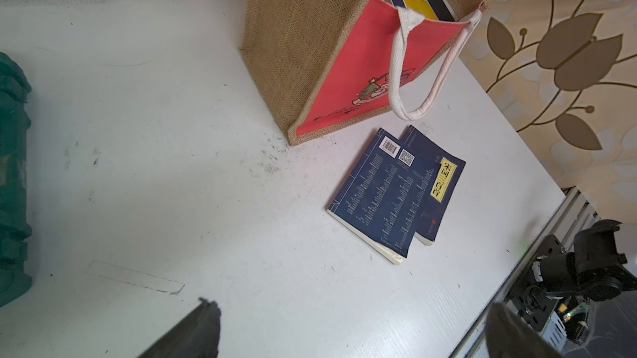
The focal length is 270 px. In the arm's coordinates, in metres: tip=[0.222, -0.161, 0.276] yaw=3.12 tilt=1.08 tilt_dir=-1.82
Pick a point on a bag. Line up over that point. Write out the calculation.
Bag: pixel (361, 63)
Going straight down, the gripper lands at: (264, 337)
Error right in the picture ≈ 0.048 m
Error up in the picture ≈ 0.262 m
Picture right, in the arm's axes = (cos(yaw), sin(yaw)) = (cos(3.12), sin(3.12)) = (-1.000, 0.022)
Picture up, in the arm's axes = (-sin(yaw), cos(yaw)) = (-0.022, -1.000)
Move = error right × picture right + error up × picture up = 0.048 × (-1.000, 0.022) + 0.262 × (-0.022, -1.000) = (-0.054, -0.261) m
New position = tip + move = (0.222, -0.161) + (-0.054, -0.261) = (0.168, -0.422) m
Length of the move = √((-0.054)² + (-0.261)²) = 0.267 m
Lined up before moving (within 0.02 m)? 0.267 ≥ 0.02, so no
